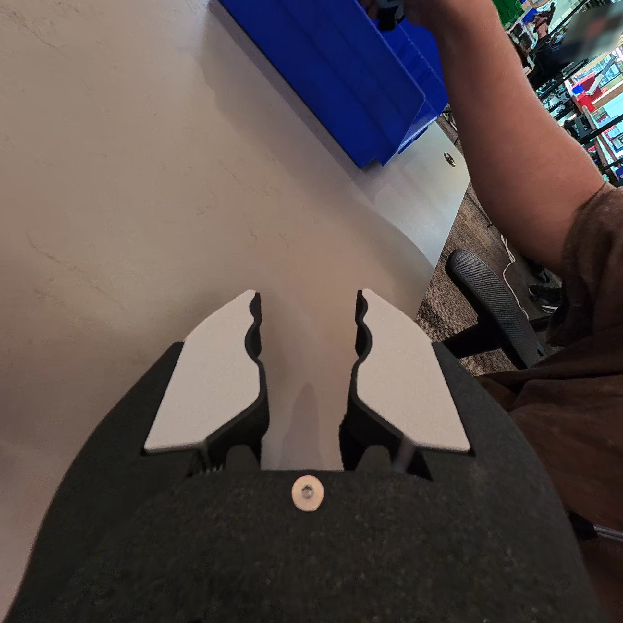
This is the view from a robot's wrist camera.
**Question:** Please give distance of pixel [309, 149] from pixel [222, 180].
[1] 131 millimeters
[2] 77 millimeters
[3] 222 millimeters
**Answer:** 1

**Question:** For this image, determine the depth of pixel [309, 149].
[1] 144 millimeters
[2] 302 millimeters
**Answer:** 2

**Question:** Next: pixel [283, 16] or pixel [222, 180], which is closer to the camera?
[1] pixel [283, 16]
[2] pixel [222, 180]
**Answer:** 2

